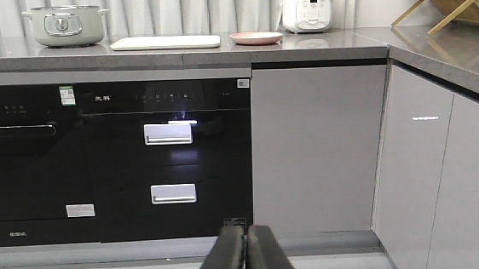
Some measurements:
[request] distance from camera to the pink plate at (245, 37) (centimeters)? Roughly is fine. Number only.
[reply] 149
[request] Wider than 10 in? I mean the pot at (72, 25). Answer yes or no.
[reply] No
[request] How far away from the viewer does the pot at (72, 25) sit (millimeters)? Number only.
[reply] 1488
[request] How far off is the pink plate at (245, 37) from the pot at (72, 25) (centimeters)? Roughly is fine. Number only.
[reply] 60
